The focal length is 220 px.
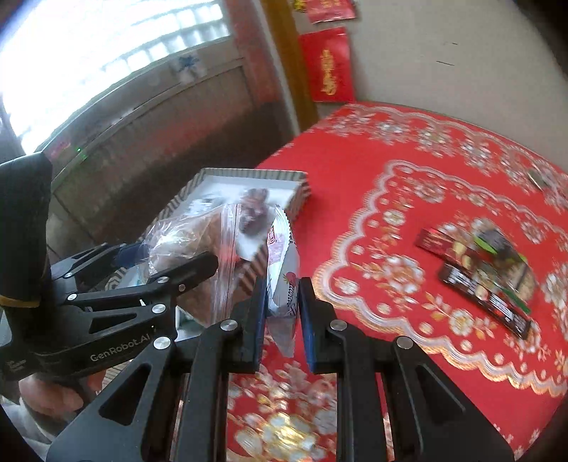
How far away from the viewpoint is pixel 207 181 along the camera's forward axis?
0.408 meters

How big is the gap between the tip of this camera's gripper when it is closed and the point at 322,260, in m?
0.123

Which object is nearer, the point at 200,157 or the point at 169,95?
the point at 169,95

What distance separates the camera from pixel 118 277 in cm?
28.0

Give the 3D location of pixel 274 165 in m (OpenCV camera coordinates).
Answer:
(-0.014, -0.127, 0.405)

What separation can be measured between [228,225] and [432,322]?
0.679 ft

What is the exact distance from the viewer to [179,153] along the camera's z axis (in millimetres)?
488

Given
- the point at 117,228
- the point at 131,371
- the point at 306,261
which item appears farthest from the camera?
the point at 117,228

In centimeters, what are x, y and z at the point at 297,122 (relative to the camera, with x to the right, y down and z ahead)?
(5.7, -38.8, 70.3)

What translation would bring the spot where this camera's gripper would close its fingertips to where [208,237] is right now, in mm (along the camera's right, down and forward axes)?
(-54, -33, 23)

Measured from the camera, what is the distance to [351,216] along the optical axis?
27.4 cm

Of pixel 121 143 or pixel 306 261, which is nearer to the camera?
pixel 306 261

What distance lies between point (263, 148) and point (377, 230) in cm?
54.8

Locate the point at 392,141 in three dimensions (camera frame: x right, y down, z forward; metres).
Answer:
(0.222, -0.181, 0.369)

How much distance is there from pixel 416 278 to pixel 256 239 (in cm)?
20.1

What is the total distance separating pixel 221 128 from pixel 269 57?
0.295 metres

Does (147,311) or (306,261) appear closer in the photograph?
(147,311)

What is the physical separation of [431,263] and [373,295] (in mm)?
78

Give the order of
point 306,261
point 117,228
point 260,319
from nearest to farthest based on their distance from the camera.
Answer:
point 260,319, point 306,261, point 117,228

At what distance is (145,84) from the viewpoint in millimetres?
336

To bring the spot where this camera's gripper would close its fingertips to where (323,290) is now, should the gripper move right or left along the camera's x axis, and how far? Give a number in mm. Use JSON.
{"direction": "right", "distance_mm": 43}

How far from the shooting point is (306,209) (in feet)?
1.001

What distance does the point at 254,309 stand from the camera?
8.5 centimetres

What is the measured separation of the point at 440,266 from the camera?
0.630ft

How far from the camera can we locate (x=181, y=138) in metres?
0.474

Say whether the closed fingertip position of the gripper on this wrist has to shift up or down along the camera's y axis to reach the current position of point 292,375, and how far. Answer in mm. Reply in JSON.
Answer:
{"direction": "down", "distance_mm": 94}

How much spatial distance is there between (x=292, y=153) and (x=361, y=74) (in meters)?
0.394
